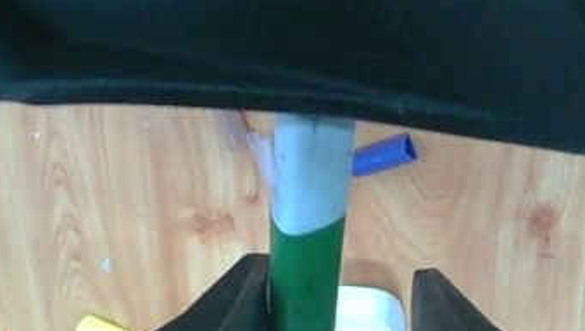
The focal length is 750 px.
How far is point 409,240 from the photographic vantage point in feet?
1.12

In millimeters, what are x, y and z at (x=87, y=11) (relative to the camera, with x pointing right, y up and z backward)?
(-23, 17, -86)

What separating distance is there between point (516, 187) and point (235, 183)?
0.14 m

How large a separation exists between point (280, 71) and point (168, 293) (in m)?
0.34

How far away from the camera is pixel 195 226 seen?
0.40 meters

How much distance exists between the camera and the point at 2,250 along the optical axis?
471mm

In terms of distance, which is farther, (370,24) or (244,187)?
(244,187)

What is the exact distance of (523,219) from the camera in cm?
31.5

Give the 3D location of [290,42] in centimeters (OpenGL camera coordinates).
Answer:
(0.0, 1.5, -8.9)

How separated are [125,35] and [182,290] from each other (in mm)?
338

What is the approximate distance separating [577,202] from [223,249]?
181mm

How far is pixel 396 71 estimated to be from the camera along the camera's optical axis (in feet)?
0.30

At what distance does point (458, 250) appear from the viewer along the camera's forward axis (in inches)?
13.11

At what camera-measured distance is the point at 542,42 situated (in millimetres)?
88

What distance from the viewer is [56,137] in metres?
0.42

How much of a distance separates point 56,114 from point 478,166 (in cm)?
23.5

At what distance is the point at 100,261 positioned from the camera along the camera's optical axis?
0.43m

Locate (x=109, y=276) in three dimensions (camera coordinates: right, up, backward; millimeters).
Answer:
(-104, -64, -435)

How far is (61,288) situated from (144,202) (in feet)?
0.31
